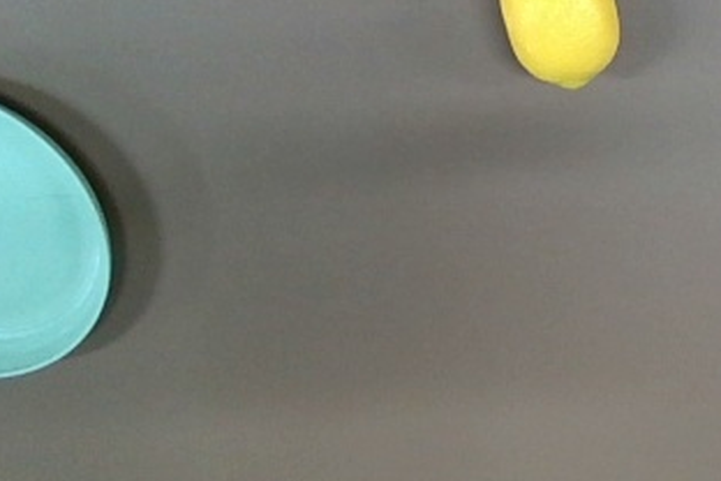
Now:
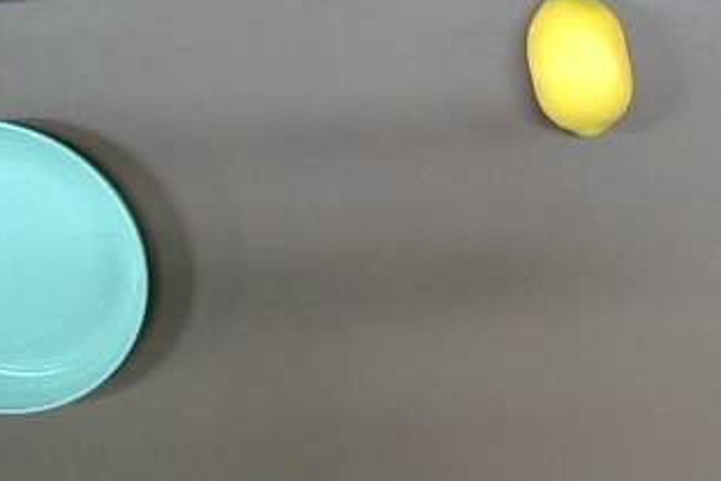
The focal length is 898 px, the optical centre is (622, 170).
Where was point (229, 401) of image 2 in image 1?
[210, 357]
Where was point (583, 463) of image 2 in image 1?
[578, 413]
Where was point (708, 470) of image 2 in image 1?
[707, 419]
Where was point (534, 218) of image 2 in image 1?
[518, 170]
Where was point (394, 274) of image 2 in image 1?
[370, 229]
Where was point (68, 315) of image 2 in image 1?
[31, 277]
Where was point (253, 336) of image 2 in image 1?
[227, 294]
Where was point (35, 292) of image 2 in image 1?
out of view
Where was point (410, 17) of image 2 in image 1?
out of view
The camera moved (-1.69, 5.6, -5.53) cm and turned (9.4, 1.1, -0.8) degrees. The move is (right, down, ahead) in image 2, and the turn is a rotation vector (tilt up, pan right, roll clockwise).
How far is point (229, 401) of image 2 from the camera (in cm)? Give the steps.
Same point in image 1: (210, 357)
Lens distortion: small
With the camera's turn undone = (210, 357) rotated by (-9.4, -1.1, 0.8) degrees = (164, 514)
Disparity in y = 514 - 401 = 113 px
Pixels from centre = 514 - 170 = 344 px
Depth = (focal length * move down - pixels from centre * move ahead) / disparity = (898 * 5.6 - 344 * (-5.53)) / 113 = (5028.8 - (-1902.32)) / 113 = 6931.12 / 113 = 61.3 cm
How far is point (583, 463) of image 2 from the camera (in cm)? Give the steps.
Same point in image 1: (578, 413)
Lens distortion: small
With the camera's turn undone = (578, 413) rotated by (-9.4, -1.1, 0.8) degrees = (553, 580)
Disparity in y = 580 - 463 = 117 px
Pixels from centre = 580 - 170 = 410 px
Depth = (focal length * move down - pixels from centre * move ahead) / disparity = (898 * 5.6 - 410 * (-5.53)) / 117 = (5028.8 - (-2267.3)) / 117 = 7296.1 / 117 = 62.4 cm
